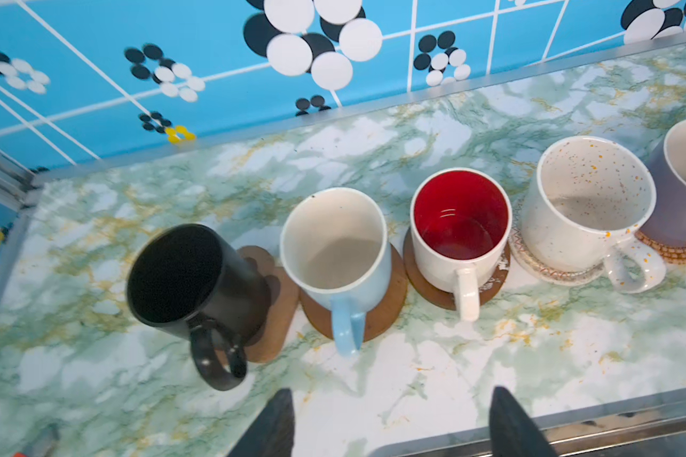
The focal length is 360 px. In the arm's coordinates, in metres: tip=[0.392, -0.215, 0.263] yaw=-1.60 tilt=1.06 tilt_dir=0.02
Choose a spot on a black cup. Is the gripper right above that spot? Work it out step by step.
Black cup: pixel (192, 280)
Going straight down, the gripper lands at: (413, 441)
Error right in the picture ≈ -0.205 m
Error up in the picture ≈ 0.124 m
Picture right, in the arm's axes = (cos(yaw), sin(yaw)) = (cos(-1.60), sin(-1.60)) = (-0.029, -1.000)
Picture up, in the arm's axes = (-sin(yaw), cos(yaw)) = (1.000, -0.029)
Move = error right × picture right + error up × picture up = -0.205 × (-0.029, -1.000) + 0.124 × (1.000, -0.029) = (0.130, 0.201) m
Target = tip + move = (0.392, -0.215) + (0.130, 0.201) = (0.522, -0.014) m
Distance to move = √(0.130² + 0.201²) = 0.239 m
Lined up (within 0.02 m)? 0.239 ≥ 0.02, so no
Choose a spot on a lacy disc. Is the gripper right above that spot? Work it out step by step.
Lacy disc: pixel (547, 269)
Going straight down, the gripper lands at: (413, 441)
Error right in the picture ≈ 0.139 m
Error up in the picture ≈ 0.133 m
Picture right, in the arm's axes = (cos(yaw), sin(yaw)) = (cos(-1.60), sin(-1.60)) = (-0.029, -1.000)
Picture up, in the arm's axes = (-sin(yaw), cos(yaw)) = (1.000, -0.029)
Move = error right × picture right + error up × picture up = 0.139 × (-0.029, -1.000) + 0.133 × (1.000, -0.029) = (0.129, -0.143) m
Target = tip + move = (0.392, -0.215) + (0.129, -0.143) = (0.521, -0.358) m
Distance to move = √(0.129² + (-0.143)²) = 0.193 m
Lined up (within 0.02 m)? 0.193 ≥ 0.02, so no
